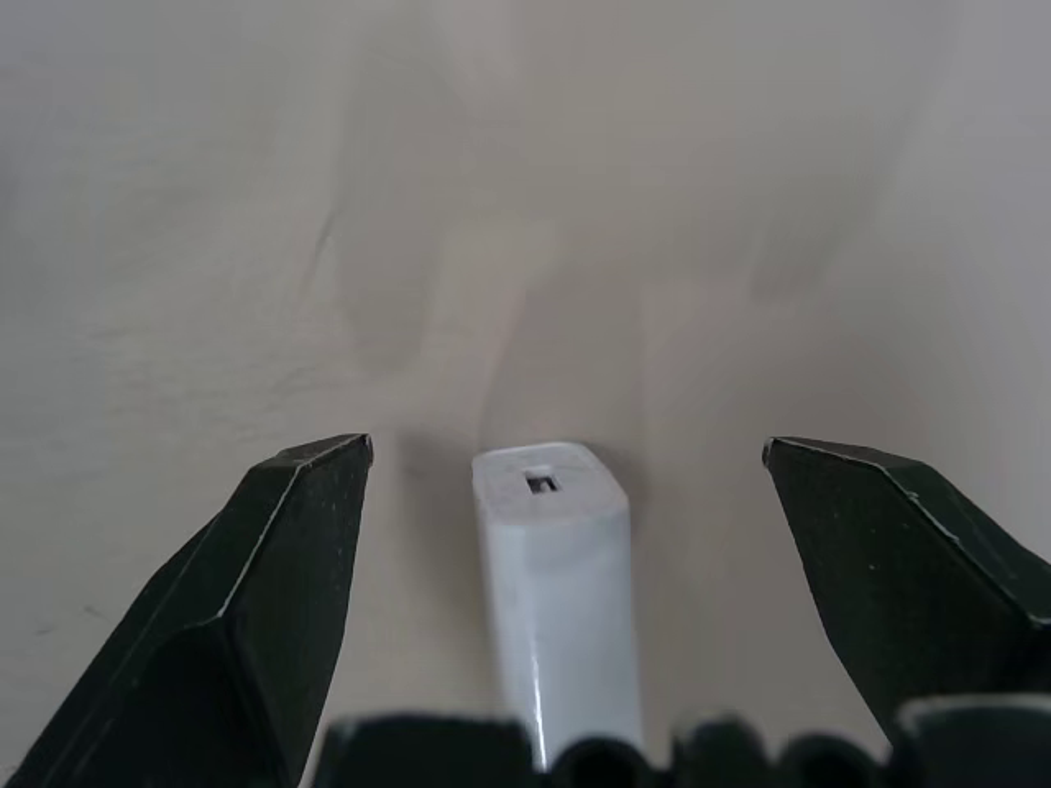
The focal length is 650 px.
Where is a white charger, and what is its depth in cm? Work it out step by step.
Location: (555, 568)
Opposite edges: (490, 612), (630, 594)
Apparent span = sqrt((630 - 490)^2 + (612 - 594)^2) = 141 px
Real span: about 2.1 cm
Depth = focal length * real span / apparent span = 650 * 2.1 / 141 = 9.7 cm
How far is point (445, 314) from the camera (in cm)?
11.5
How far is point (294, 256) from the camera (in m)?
0.11
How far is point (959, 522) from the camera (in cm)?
6.7
